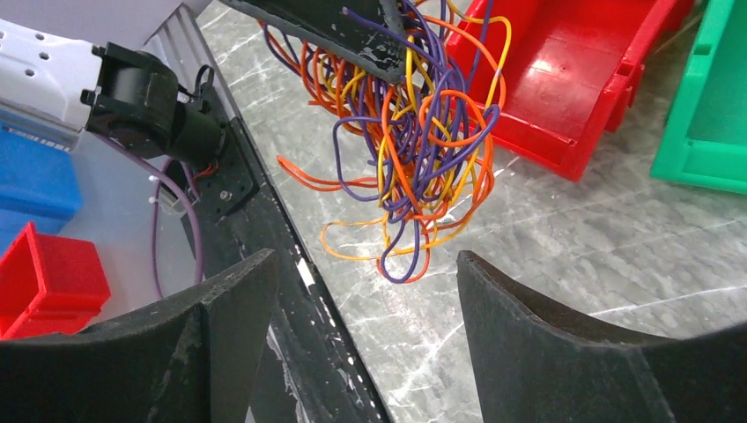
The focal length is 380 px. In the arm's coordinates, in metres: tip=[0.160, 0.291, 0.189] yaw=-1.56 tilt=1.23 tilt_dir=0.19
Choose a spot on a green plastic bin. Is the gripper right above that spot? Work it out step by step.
Green plastic bin: at (701, 156)
Spot straight below the gripper: (473, 297)
Offset right in the picture ~ 0.151 m
Offset up in the picture ~ 0.071 m
Picture right, in the arm's axes = (cos(yaw), sin(yaw)) = (cos(-1.56), sin(-1.56)) = (0.011, -1.000)
Picture up, in the arm's axes = (-sin(yaw), cos(yaw)) = (1.000, 0.011)
Move = offset right * picture right + offset up * picture up = 0.151 * (0.011, -1.000) + 0.071 * (1.000, 0.011) = (0.073, -0.150) m
Goal = tip + move = (0.160, 0.291) + (0.073, -0.150) = (0.233, 0.141) m
Distance to move = sqrt(0.073**2 + (-0.150)**2) = 0.167 m
Lined up (within 0.02 m)? 0.167 >= 0.02, so no
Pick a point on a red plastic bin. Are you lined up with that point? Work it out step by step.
Red plastic bin: at (582, 40)
Spot straight below the gripper: (473, 297)
Offset right in the picture ~ 0.107 m
Offset up in the picture ~ 0.203 m
Picture right, in the arm's axes = (cos(yaw), sin(yaw)) = (cos(-1.56), sin(-1.56)) = (0.011, -1.000)
Picture up, in the arm's axes = (-sin(yaw), cos(yaw)) = (1.000, 0.011)
Move = offset right * picture right + offset up * picture up = 0.107 * (0.011, -1.000) + 0.203 * (1.000, 0.011) = (0.204, -0.105) m
Goal = tip + move = (0.160, 0.291) + (0.204, -0.105) = (0.364, 0.186) m
Distance to move = sqrt(0.204**2 + (-0.105)**2) = 0.229 m
Lined up (within 0.02 m)? 0.229 >= 0.02, so no
